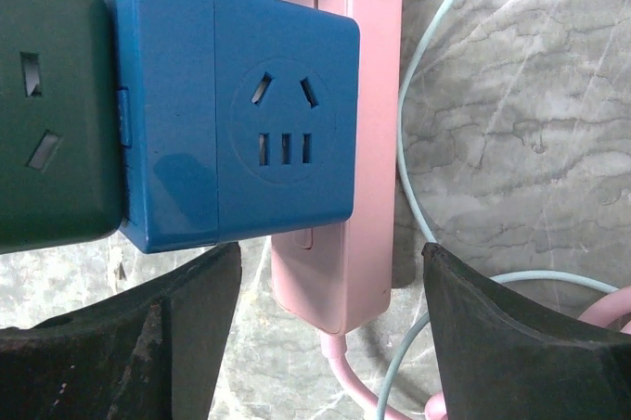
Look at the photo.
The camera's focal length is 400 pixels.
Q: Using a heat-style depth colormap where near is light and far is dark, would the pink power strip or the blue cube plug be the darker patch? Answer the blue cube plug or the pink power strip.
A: the pink power strip
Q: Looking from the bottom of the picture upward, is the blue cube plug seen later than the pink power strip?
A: yes
